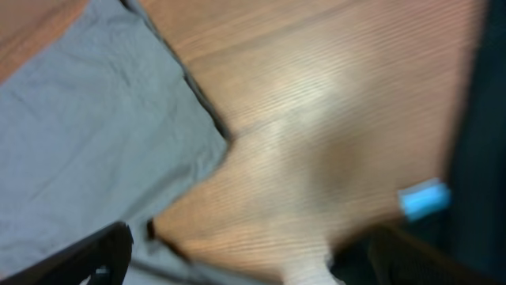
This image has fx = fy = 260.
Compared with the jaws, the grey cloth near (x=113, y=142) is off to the left.
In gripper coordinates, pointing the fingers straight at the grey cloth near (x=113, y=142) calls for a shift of 20.1 centimeters to the left and 8.4 centimeters down.
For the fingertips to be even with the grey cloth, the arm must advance 26.4 centimeters.
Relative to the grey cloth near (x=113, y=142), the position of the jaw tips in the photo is lower.
